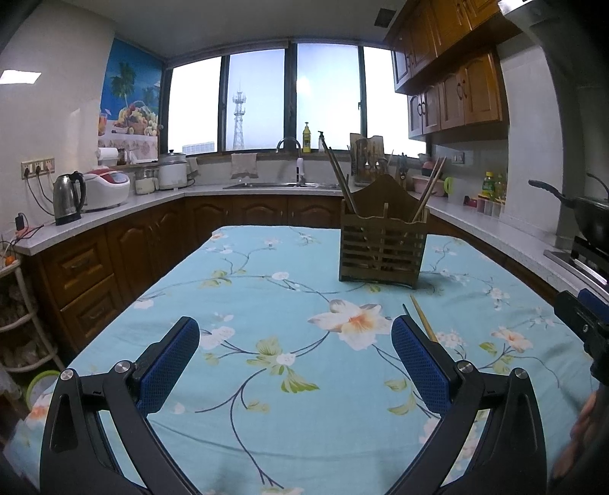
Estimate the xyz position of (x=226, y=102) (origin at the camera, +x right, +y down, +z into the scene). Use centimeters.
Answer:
(-64.1, -142.3, 189.0)

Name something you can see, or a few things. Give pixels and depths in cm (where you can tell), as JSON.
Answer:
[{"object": "kettle", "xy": [69, 198]}, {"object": "wooden chopstick", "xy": [423, 318], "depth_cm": 28.2}, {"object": "sink", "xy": [280, 185]}]

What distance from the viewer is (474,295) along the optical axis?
1.067ft

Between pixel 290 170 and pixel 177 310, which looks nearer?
pixel 177 310

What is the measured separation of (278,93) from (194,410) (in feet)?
7.563

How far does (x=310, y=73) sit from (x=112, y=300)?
231.2 cm

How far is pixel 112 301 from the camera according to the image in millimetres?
834

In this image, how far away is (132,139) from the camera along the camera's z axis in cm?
154.8

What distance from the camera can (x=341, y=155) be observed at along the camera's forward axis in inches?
70.79

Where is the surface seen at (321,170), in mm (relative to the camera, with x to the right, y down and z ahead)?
(235, -648, 1837)

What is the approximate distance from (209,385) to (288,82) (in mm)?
2314

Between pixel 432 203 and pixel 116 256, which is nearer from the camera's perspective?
pixel 116 256

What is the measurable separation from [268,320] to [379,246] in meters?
0.211

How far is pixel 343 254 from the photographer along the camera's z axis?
39.2 centimetres

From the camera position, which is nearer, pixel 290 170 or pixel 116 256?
pixel 116 256

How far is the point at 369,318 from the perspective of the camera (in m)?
0.294

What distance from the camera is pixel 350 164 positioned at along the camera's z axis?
1.794 meters

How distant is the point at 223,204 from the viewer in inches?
56.89
